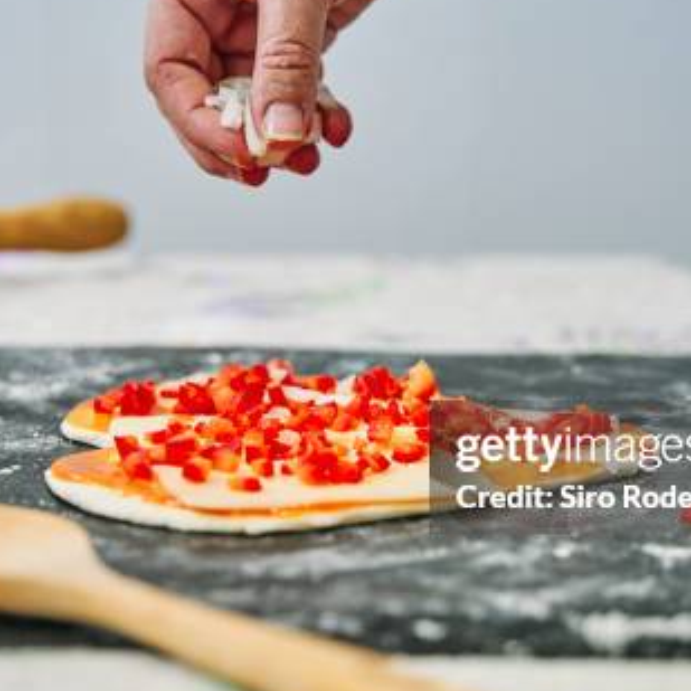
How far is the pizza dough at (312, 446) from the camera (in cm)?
61.5
